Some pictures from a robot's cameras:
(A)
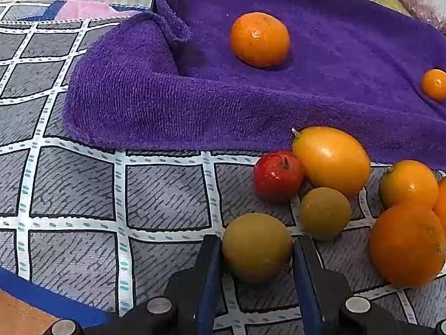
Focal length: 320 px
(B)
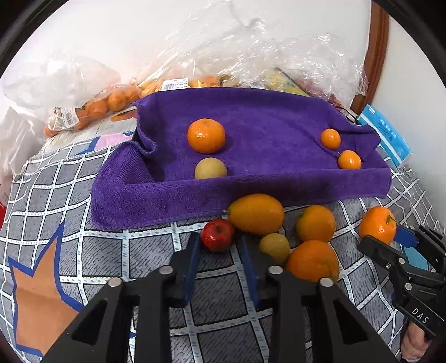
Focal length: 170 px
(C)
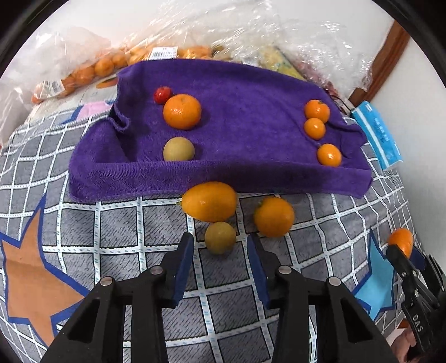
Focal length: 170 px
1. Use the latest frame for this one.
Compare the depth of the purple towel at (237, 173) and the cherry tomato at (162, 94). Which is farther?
cherry tomato
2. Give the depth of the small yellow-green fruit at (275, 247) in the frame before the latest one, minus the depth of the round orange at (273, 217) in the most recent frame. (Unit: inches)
-0.9
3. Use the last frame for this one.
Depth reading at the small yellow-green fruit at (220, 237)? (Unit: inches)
4.7
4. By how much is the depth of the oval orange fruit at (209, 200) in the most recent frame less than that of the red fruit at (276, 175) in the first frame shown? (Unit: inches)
0.8
